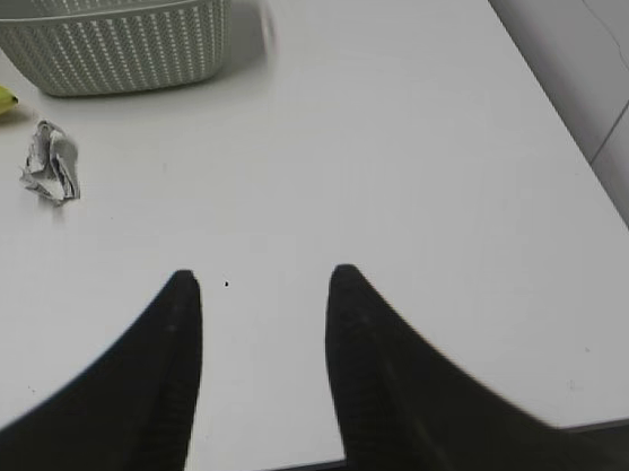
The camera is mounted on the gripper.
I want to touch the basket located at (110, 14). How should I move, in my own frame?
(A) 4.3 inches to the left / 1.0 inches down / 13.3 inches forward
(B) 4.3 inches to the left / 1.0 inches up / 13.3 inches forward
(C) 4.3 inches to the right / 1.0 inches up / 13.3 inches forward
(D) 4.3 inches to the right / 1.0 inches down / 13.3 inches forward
B
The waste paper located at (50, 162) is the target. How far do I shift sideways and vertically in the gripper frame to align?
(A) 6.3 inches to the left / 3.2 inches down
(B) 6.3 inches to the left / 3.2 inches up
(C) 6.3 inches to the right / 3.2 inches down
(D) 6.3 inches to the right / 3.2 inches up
A
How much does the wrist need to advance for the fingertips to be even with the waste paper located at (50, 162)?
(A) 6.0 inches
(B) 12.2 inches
B
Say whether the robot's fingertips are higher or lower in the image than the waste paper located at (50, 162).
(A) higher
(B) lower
B
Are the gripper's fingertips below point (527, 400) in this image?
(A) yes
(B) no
B
